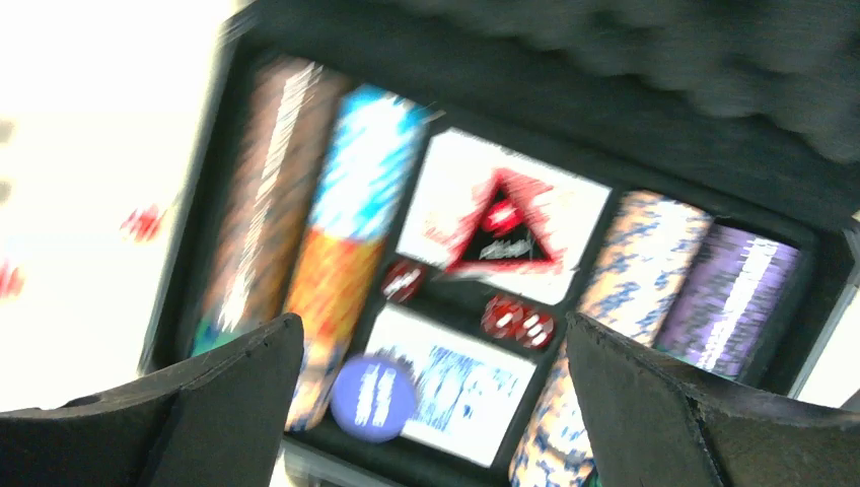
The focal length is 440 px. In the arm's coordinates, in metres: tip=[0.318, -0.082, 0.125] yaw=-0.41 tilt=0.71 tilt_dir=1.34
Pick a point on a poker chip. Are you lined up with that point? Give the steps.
Poker chip: at (374, 396)
Where the gripper would land if lowered vertically: (459, 276)
Error right in the picture ≈ -0.045 m
Error up in the picture ≈ -0.067 m
Picture right, in the arm's axes = (cos(yaw), sin(yaw)) = (cos(-0.41), sin(-0.41)) = (0.917, -0.399)
Picture up, in the arm's axes = (-sin(yaw), cos(yaw)) = (0.399, 0.917)
Move = error right * picture right + error up * picture up = -0.045 * (0.917, -0.399) + (-0.067) * (0.399, 0.917) = (-0.068, -0.043) m
Goal = tip + move = (0.318, -0.082) + (-0.068, -0.043) = (0.250, -0.125) m
Length of the move = sqrt((-0.068)^2 + (-0.043)^2) = 0.080 m
Lined up (within 0.02 m)? 0.080 >= 0.02, so no
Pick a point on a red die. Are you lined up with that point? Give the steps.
Red die: at (402, 283)
Where the gripper would land if lowered vertically: (459, 276)
Error right in the picture ≈ -0.032 m
Error up in the picture ≈ -0.004 m
Picture right, in the arm's axes = (cos(yaw), sin(yaw)) = (cos(-0.41), sin(-0.41)) = (0.917, -0.399)
Picture up, in the arm's axes = (-sin(yaw), cos(yaw)) = (0.399, 0.917)
Move = error right * picture right + error up * picture up = -0.032 * (0.917, -0.399) + (-0.004) * (0.399, 0.917) = (-0.031, 0.009) m
Goal = tip + move = (0.318, -0.082) + (-0.031, 0.009) = (0.287, -0.073) m
Length of the move = sqrt((-0.031)^2 + 0.009^2) = 0.032 m
Lined up (within 0.02 m)? 0.032 >= 0.02, so no
